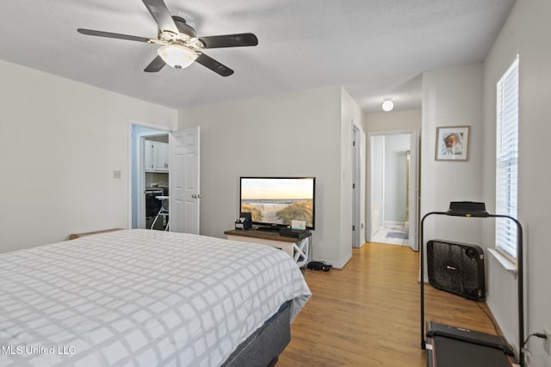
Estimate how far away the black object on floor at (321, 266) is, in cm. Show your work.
Edge pixels: (306, 264), (332, 267)
Actual size ≈ 34.8 cm
Size in the image = sqrt((332 - 306)^2 + (267 - 264)^2) = 26 px
Focal length ≈ 280 px
Depth = focal length * actual size / size in the image = 280 * 34.8 / 26 = 374.8 cm
